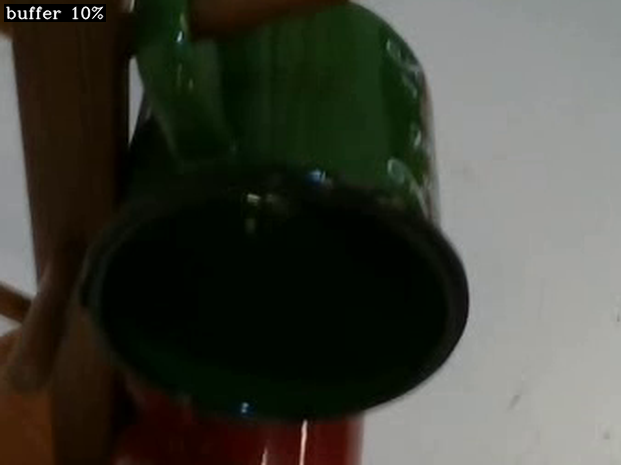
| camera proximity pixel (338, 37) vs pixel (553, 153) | Pixel (338, 37). |
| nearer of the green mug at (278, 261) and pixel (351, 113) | Pixel (351, 113). |
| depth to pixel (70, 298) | 0.270 m. |
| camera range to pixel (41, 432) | 0.455 m. |
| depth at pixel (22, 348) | 0.239 m. |
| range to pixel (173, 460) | 0.337 m. |
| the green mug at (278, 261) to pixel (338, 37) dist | 0.060 m. |
